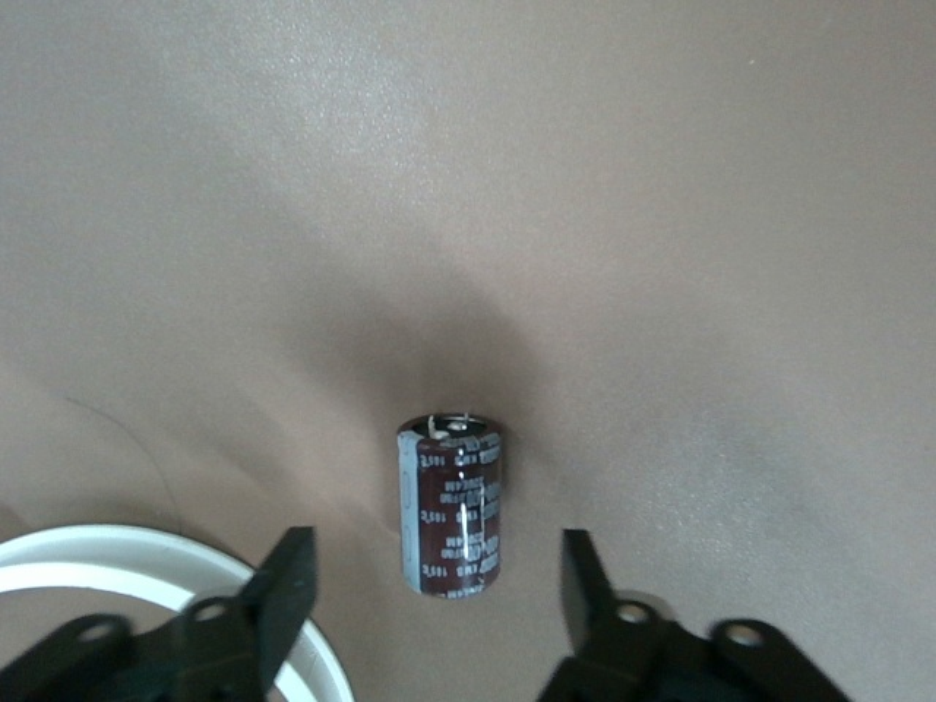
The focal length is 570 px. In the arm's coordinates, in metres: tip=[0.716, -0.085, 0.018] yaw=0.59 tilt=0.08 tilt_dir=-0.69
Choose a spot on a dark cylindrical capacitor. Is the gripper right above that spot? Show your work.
Dark cylindrical capacitor: at (449, 452)
Where the gripper would land: (437, 571)
Gap right in the image ≈ 0.004 m
Gap up in the image ≈ 0.037 m
Image right, in the arm's axes = (cos(yaw), sin(yaw)) = (cos(0.59), sin(0.59)) = (0.831, 0.556)
Image up, in the arm's axes = (-sin(yaw), cos(yaw)) = (-0.556, 0.831)
Move = gap right × image right + gap up × image up = 0.004 × (0.831, 0.556) + 0.037 × (-0.556, 0.831) = (-0.017, 0.033) m
Target = tip + move = (0.716, -0.085) + (-0.017, 0.033) = (0.699, -0.052) m
Length of the move = √((-0.017)² + 0.033²) = 0.037 m
Lined up (within 0.02 m)? 0.037 ≥ 0.02, so no
